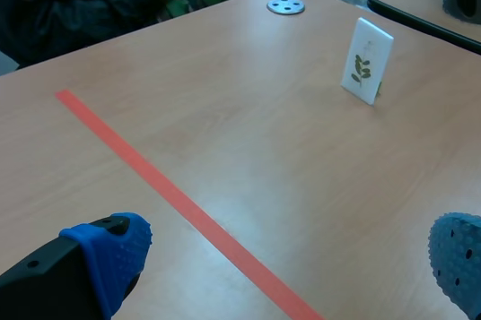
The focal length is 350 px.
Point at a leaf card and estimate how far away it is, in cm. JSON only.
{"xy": [367, 48], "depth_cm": 45.8}
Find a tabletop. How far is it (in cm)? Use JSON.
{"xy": [241, 142], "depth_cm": 43.0}
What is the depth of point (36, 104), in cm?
46.1
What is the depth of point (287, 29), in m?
0.62
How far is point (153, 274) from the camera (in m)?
0.32
